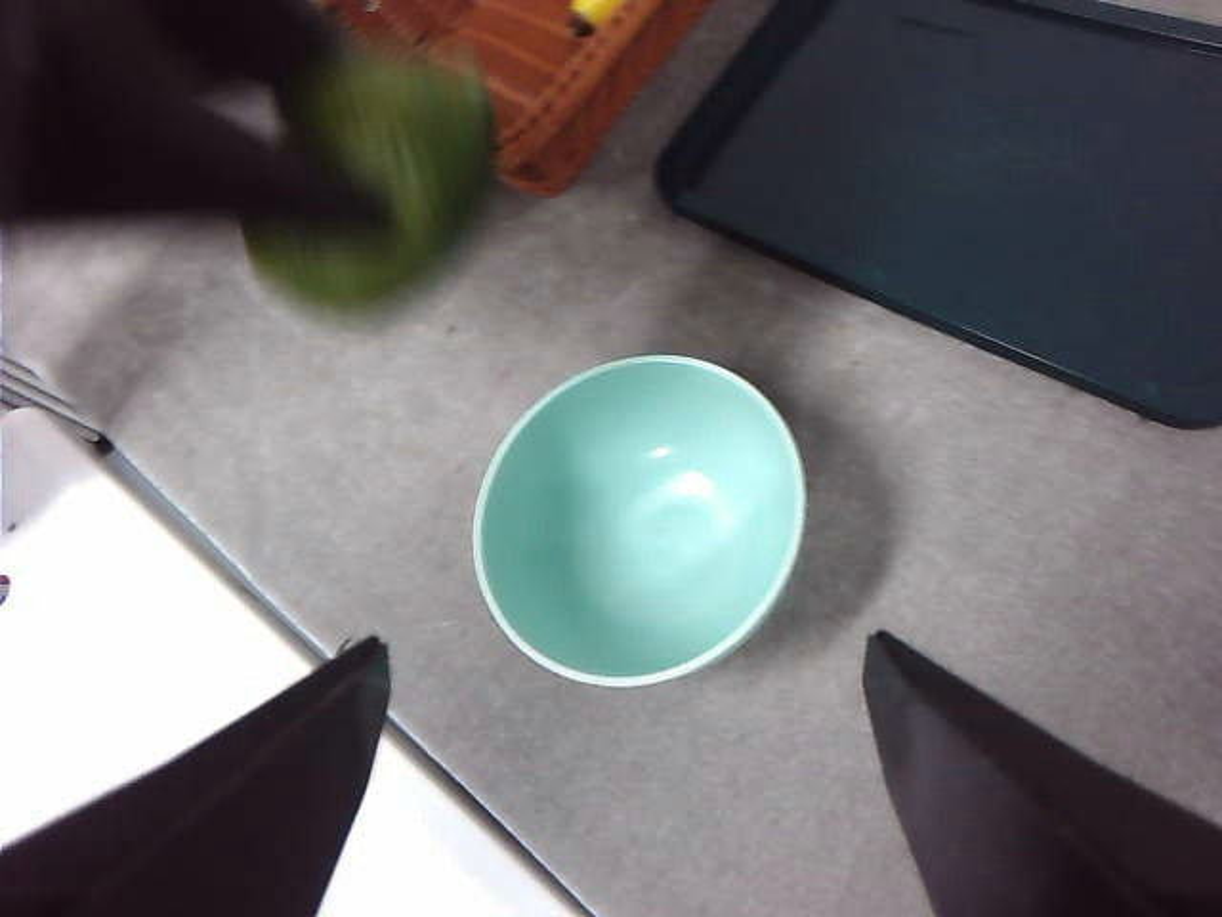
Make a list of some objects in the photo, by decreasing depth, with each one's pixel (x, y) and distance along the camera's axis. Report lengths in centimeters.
brown woven basket: [556, 94], 37.8 cm
mint green bowl: [644, 518], 35.0 cm
black tray: [1039, 186], 35.0 cm

